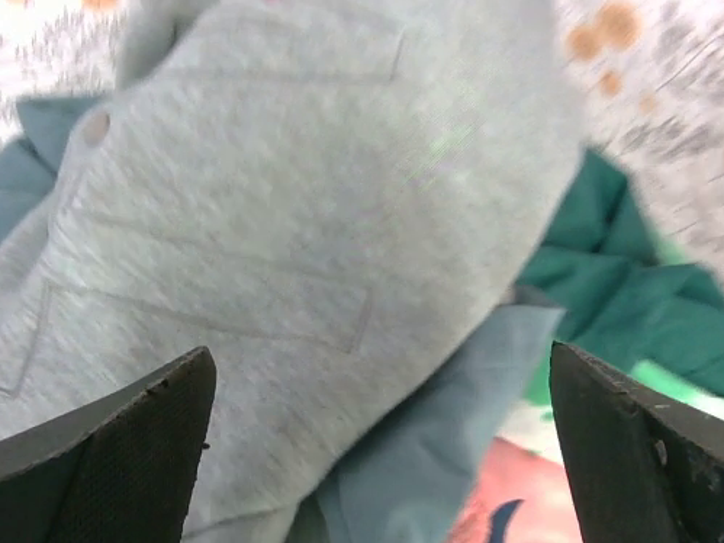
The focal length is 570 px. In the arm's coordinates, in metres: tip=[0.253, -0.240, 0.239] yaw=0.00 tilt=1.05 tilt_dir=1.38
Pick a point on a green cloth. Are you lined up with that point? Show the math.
Green cloth: pixel (649, 312)
Spot straight below the gripper: (359, 366)
Error right in the picture ≈ 0.134 m
Error up in the picture ≈ 0.023 m
Picture right, in the arm's axes = (cos(yaw), sin(yaw)) = (cos(0.00), sin(0.00)) = (1.000, 0.000)
Picture up, in the arm's axes = (-sin(yaw), cos(yaw)) = (0.000, 1.000)
Move = error right × picture right + error up × picture up = 0.134 × (1.000, 0.000) + 0.023 × (0.000, 1.000) = (0.134, 0.023) m
Goal = tip + move = (0.253, -0.240) + (0.134, 0.023) = (0.387, -0.217) m
Length of the move = √(0.134² + 0.023²) = 0.136 m
Lined up (within 0.02 m)? 0.136 ≥ 0.02, so no
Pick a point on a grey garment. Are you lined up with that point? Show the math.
Grey garment: pixel (322, 189)
Spot straight below the gripper: (359, 366)
Error right in the picture ≈ -0.010 m
Error up in the picture ≈ 0.058 m
Picture right, in the arm's axes = (cos(yaw), sin(yaw)) = (cos(0.00), sin(0.00)) = (1.000, 0.000)
Picture up, in the arm's axes = (-sin(yaw), cos(yaw)) = (0.000, 1.000)
Move = error right × picture right + error up × picture up = -0.010 × (1.000, 0.000) + 0.058 × (0.000, 1.000) = (-0.010, 0.058) m
Goal = tip + move = (0.253, -0.240) + (-0.010, 0.058) = (0.243, -0.182) m
Length of the move = √((-0.010)² + 0.058²) = 0.059 m
Lined up (within 0.02 m)? 0.059 ≥ 0.02, so no
